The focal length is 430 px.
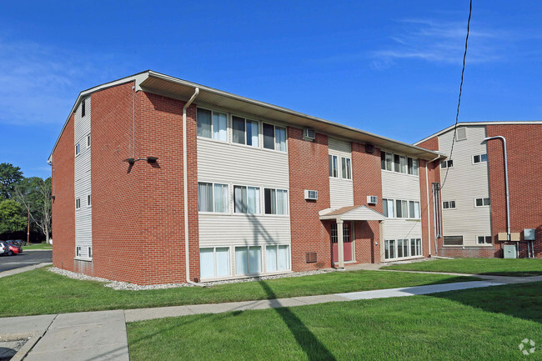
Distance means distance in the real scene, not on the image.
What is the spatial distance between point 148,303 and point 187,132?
22.7ft

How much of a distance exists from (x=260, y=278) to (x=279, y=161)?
5032 mm

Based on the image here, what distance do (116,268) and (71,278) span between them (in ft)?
11.3

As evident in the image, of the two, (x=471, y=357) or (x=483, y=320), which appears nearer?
(x=471, y=357)

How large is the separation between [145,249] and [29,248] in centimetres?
5425

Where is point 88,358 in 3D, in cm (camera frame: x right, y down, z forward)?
(-250, 244, 596)

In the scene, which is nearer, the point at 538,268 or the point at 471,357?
the point at 471,357

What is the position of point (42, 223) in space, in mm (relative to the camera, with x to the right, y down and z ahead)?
(-39360, 7340, 74938)

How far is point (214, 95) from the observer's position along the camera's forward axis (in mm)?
15422

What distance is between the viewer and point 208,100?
15.8 metres

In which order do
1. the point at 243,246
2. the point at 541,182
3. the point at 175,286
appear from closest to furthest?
1. the point at 175,286
2. the point at 243,246
3. the point at 541,182

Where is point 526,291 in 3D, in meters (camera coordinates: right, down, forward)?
(6.56, 2.85, 11.14)

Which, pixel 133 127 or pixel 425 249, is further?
pixel 425 249

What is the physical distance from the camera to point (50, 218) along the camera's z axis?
245 ft

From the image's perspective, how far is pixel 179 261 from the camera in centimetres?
1465

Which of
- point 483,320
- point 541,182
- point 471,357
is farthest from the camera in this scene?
point 541,182

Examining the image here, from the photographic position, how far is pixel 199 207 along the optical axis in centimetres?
1548

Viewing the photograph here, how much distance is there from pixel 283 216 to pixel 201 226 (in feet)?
14.0

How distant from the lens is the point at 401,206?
87.3ft

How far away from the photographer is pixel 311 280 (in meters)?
15.1

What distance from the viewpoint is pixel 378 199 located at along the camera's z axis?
24266 mm

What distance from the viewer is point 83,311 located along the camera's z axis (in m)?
9.48

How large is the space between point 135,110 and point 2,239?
219ft
